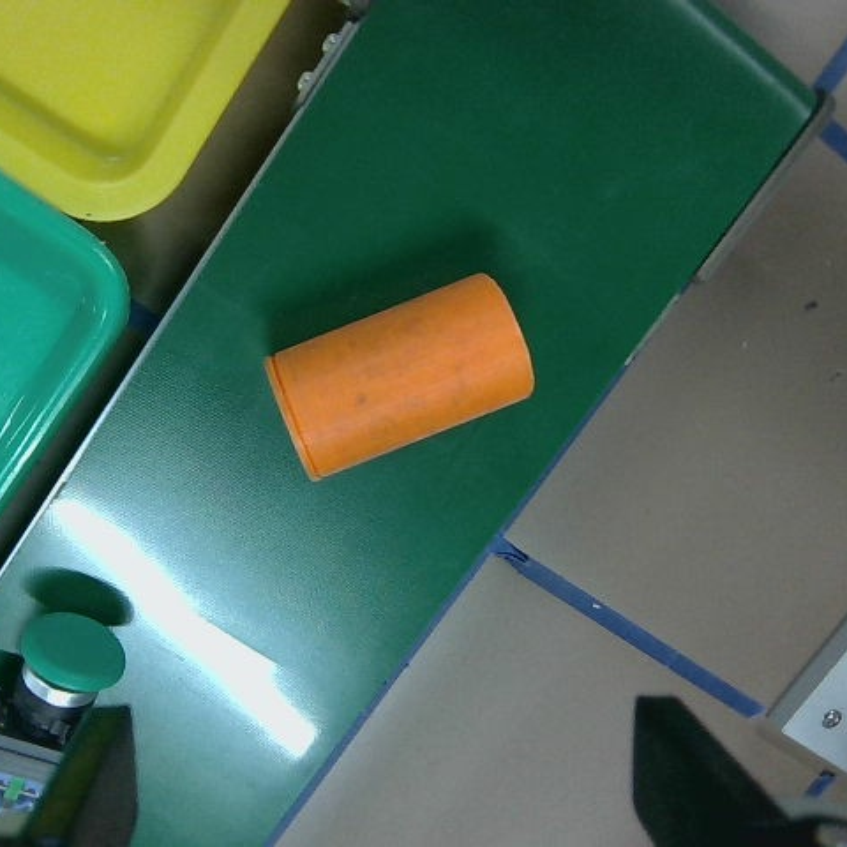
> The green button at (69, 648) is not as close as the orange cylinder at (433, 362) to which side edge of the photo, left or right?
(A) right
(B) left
A
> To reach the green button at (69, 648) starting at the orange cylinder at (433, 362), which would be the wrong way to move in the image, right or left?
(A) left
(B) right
B
